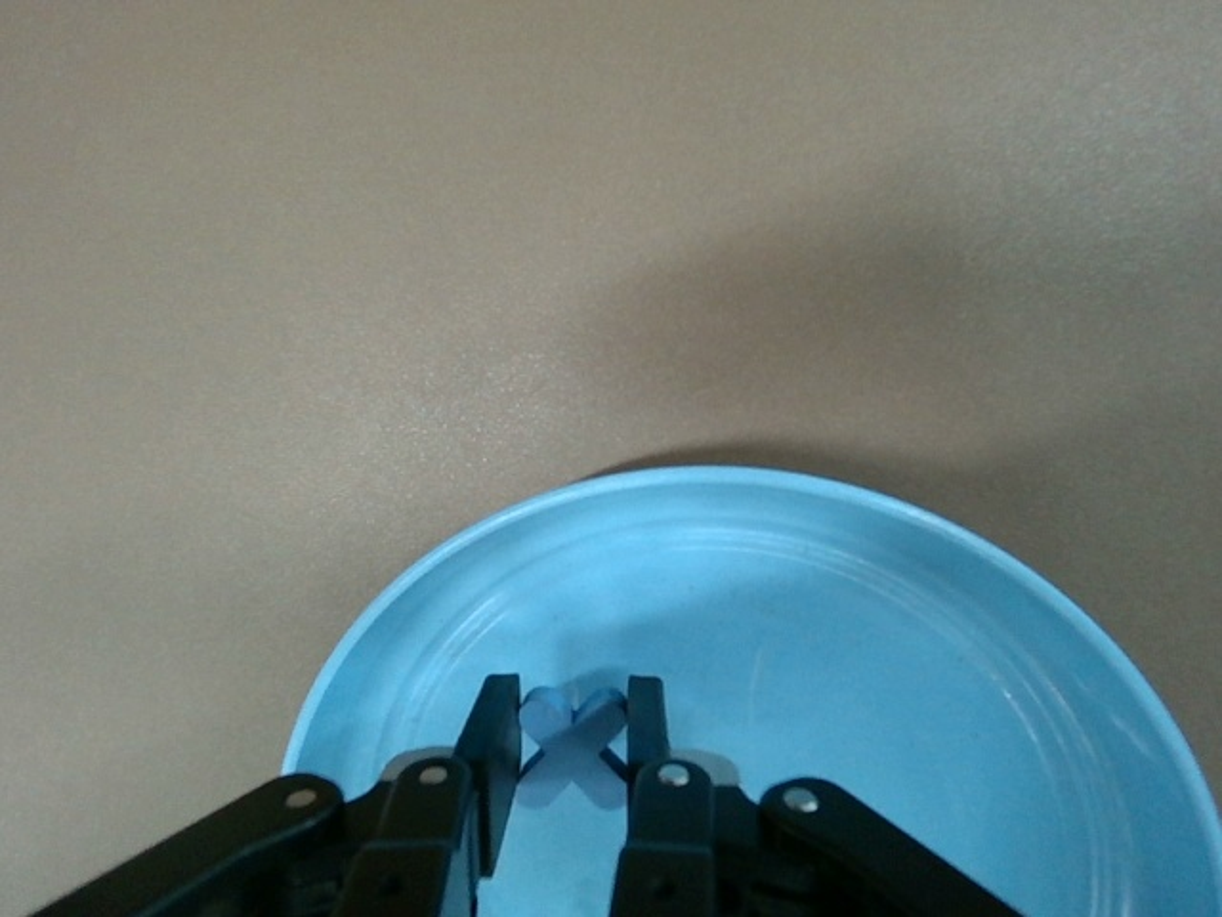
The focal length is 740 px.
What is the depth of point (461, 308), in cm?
17.3
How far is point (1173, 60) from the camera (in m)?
0.145
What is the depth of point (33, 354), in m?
0.191
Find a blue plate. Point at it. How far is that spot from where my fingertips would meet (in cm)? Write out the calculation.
Where the fingertips would meet: pixel (570, 746), depth ≈ 16.4 cm
Blue plate: pixel (837, 635), depth ≈ 16.5 cm
Ahead = object depth - fingertip depth = 16.5 - 16.4 = 0.1 cm
Right of the fingertips ≈ 5.9 cm
Down from the fingertips ≈ -2.5 cm
Total distance = sqrt(ahead^2 + right^2 + down^2) = sqrt(0.1^2 + 5.9^2 + (-2.5)^2) = 6.4 cm
